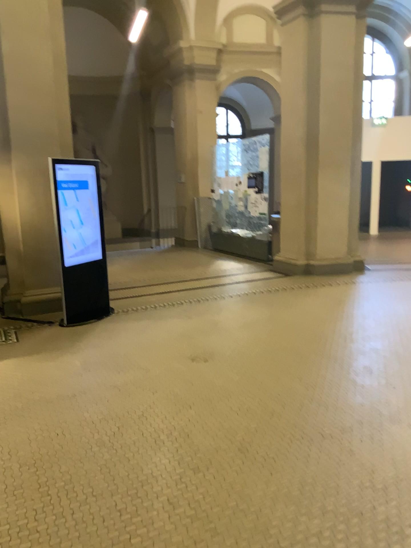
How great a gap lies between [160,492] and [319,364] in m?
1.95

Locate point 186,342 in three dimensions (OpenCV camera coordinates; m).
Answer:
(-0.18, 0.72, 4.37)

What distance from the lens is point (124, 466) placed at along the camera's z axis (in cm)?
246

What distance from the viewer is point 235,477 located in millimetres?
2342

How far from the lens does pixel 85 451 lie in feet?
8.53

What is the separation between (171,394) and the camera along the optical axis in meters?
3.30

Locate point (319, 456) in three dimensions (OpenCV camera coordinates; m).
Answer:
(0.63, 1.04, 2.50)

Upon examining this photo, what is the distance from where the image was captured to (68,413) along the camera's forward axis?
10.0 feet

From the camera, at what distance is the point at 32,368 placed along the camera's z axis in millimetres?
3840

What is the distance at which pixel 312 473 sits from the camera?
2.36m

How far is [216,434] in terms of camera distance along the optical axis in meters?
2.74

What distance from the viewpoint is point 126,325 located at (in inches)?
195

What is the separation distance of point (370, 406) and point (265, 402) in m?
0.70

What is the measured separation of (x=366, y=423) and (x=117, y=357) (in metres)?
2.16

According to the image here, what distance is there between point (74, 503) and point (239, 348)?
222 cm

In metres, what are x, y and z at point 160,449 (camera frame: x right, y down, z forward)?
(-0.25, 1.05, 2.61)
